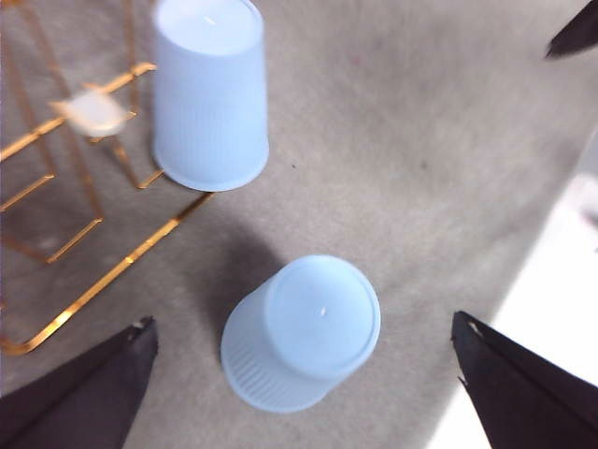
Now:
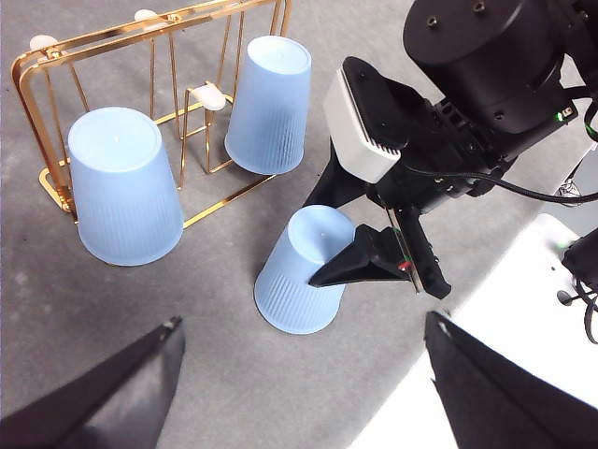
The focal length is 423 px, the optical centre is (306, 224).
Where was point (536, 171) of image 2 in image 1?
[567, 118]
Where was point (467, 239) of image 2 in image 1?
[492, 228]
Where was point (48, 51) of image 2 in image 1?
out of view
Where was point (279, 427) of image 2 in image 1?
out of view
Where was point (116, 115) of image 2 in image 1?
out of view
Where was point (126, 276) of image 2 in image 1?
[37, 367]
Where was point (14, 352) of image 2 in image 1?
out of view
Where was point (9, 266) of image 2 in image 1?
out of view
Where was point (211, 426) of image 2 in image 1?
out of view
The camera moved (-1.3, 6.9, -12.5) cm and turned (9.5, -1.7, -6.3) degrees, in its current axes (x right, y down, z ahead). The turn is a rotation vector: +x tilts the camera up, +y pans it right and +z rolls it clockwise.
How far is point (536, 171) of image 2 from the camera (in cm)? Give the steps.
In image 1: (567, 118)
Lens distortion: small
Corrected for the turn = (567, 118) rotated by (-9.5, 1.7, 6.3) degrees = (585, 218)
Parallax in x = 585 - 536 = 49 px
Pixels from centre = 585 - 306 = 279 px
Depth = (focal length · move right - pixels from centre · move ahead) / parallax = (423 · (-1.3) - 279 · (-12.5)) / 49 = (-549.9 - (-3487.5)) / 49 = 2937.6 / 49 = 60.0 cm
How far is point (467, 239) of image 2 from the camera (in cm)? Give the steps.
In image 1: (492, 228)
Lens distortion: small
Corrected for the turn = (492, 228) rotated by (-9.5, 1.7, 6.3) degrees = (505, 321)
Parallax in y = 321 - 239 = 82 px
Pixels from centre = 321 - 224 = 97 px
Depth = (focal length · move down - pixels from centre · move ahead) / parallax = (423 · 6.9 - 97 · (-12.5)) / 82 = (2918.7 - (-1212.5)) / 82 = 4131.2 / 82 = 50.4 cm
